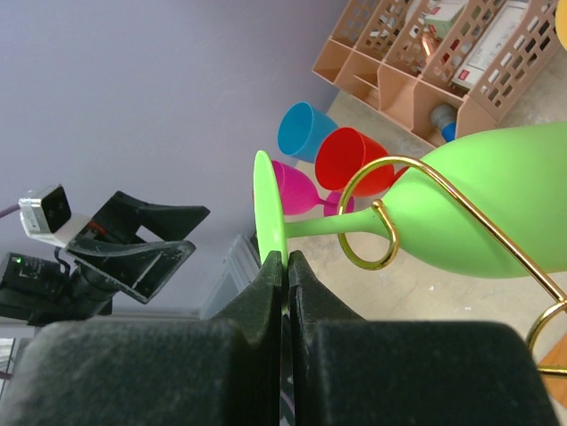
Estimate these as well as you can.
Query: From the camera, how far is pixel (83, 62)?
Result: 55.3 centimetres.
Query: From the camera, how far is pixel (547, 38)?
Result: 40.2 centimetres.
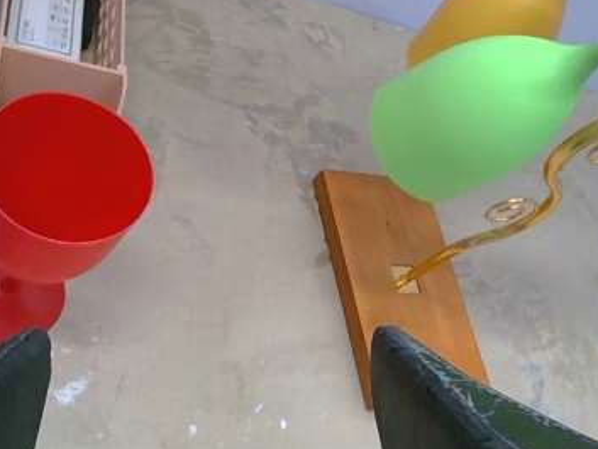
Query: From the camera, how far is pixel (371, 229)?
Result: 59.0 centimetres.
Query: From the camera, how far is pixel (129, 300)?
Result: 46.4 centimetres.
